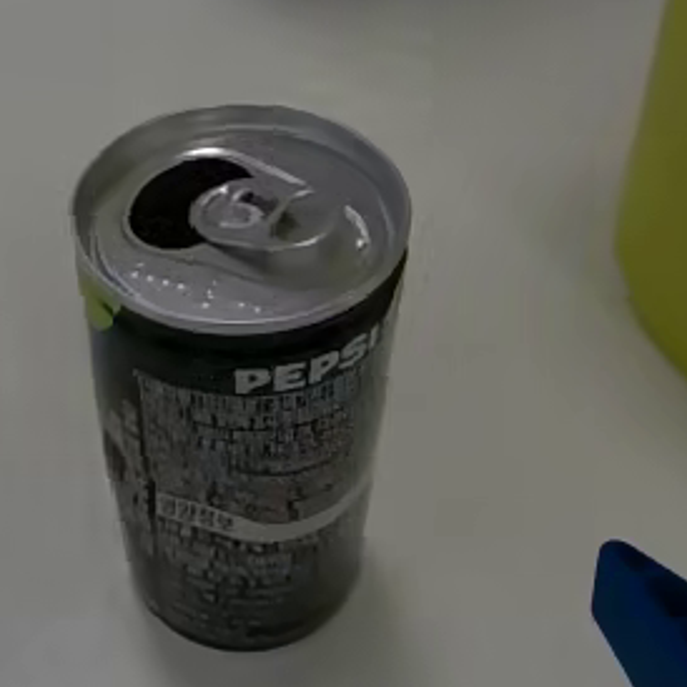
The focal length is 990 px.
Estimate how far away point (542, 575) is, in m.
0.22
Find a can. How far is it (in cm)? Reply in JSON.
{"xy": [244, 309], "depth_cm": 14.0}
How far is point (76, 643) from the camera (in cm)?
20.5
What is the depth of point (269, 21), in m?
0.39
